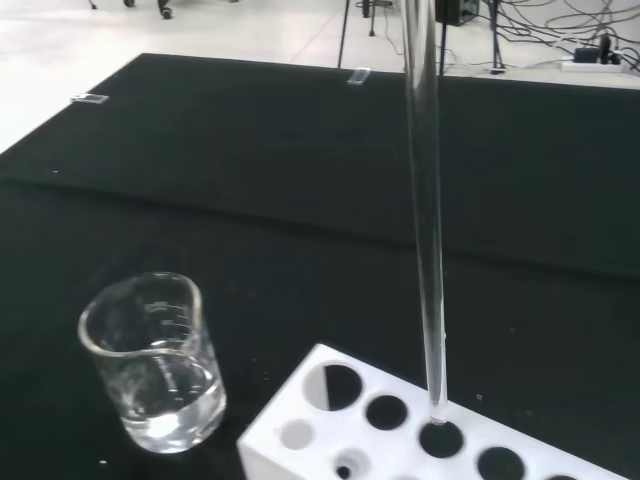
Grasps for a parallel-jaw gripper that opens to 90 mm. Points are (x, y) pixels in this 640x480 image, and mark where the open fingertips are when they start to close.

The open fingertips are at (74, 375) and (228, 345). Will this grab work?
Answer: Yes

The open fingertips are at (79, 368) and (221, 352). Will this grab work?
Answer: Yes

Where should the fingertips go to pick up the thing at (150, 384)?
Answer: [[76, 374], [222, 316]]

